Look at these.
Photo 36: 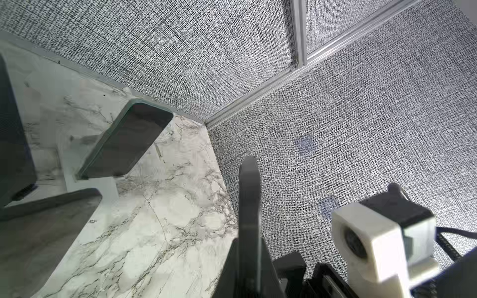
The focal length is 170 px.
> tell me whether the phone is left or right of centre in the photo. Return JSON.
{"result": "left"}
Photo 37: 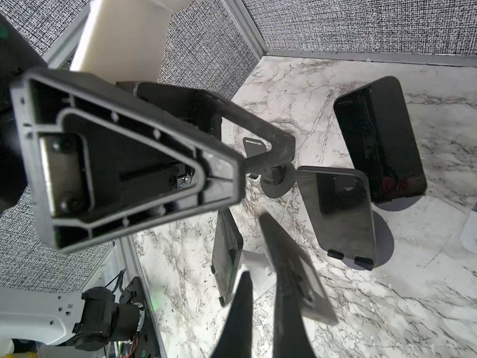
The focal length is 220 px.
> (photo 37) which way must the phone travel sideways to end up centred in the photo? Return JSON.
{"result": "left"}
